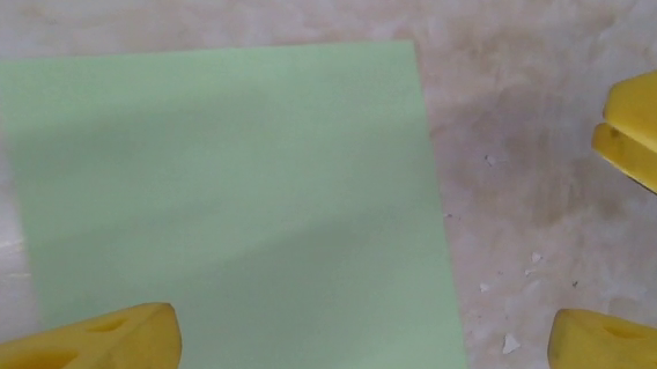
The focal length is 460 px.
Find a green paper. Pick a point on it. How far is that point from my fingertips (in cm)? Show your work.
Where the fingertips would meet: at (365, 329), depth ~ 9.4 cm
Green paper: at (251, 189), depth ~ 21.4 cm
Ahead = object depth - fingertip depth = 21.4 - 9.4 = 12.0 cm
Right of the fingertips ~ -5.2 cm
Down from the fingertips ~ -2.2 cm
Distance = sqrt(ahead**2 + right**2 + down**2) = sqrt(12.0**2 + (-5.2)**2 + (-2.2)**2) = 13.3 cm
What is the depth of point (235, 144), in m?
0.212
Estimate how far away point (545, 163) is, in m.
0.307
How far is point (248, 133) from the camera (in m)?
0.215
